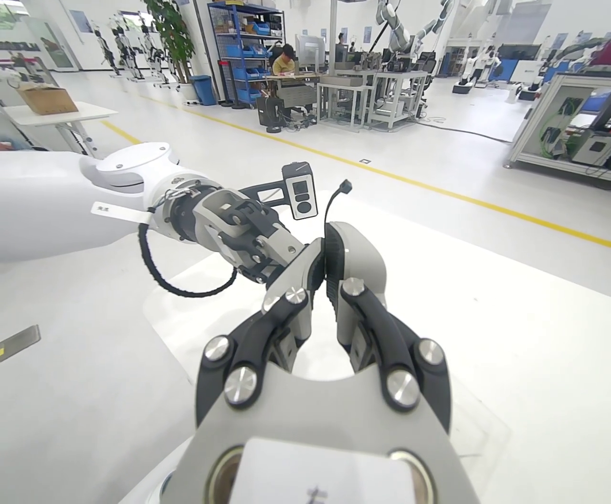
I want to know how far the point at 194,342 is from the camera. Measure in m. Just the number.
0.352
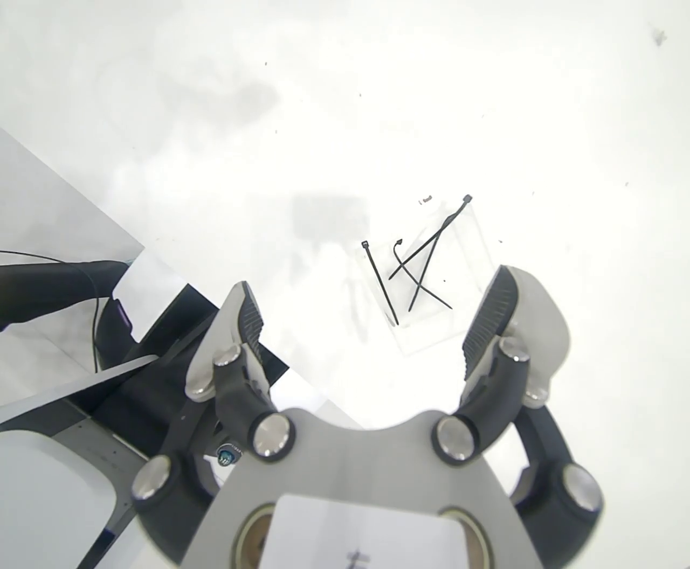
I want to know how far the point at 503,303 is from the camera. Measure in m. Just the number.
0.088
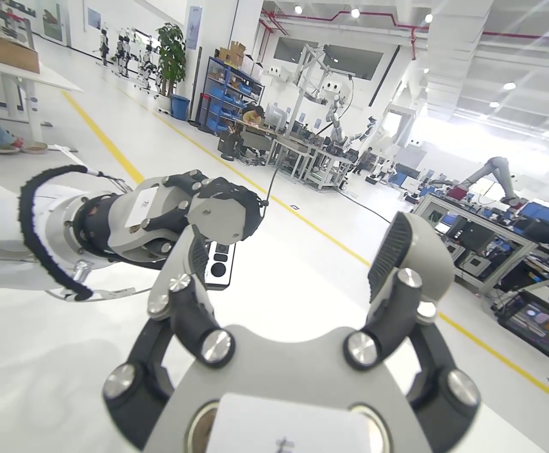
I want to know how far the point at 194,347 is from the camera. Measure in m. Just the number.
0.063
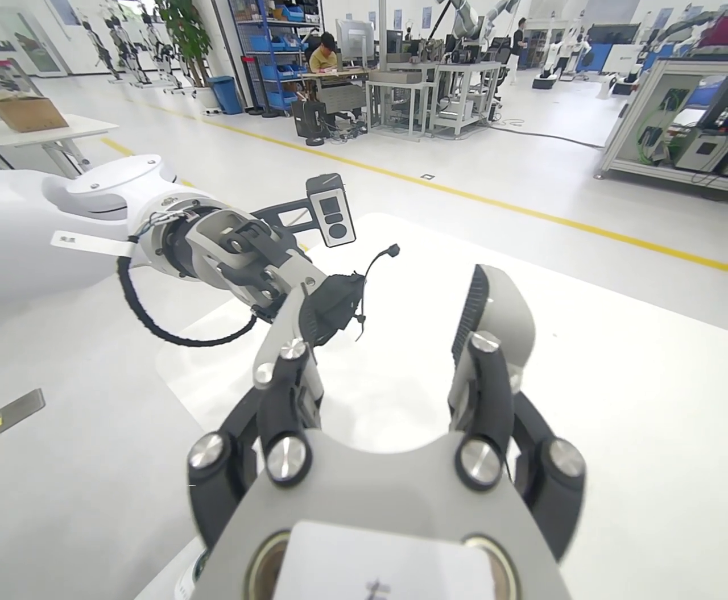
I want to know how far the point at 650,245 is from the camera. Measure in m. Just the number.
1.745
